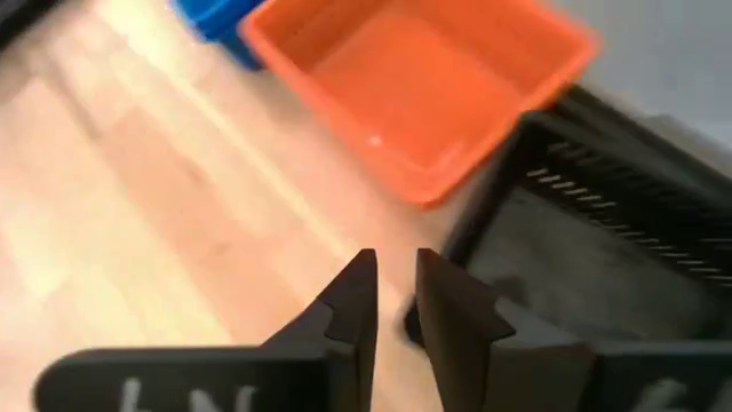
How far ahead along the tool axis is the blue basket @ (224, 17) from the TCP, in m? 0.177m or so.
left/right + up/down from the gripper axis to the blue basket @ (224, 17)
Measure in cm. You'd move 10.5cm to the left and 8.7cm up.
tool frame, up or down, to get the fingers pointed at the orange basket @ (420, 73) Shift up.
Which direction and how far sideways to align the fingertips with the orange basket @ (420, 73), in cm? Best guess: 2.7cm to the right.
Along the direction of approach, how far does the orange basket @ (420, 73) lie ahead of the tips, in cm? Approx. 17.7cm.
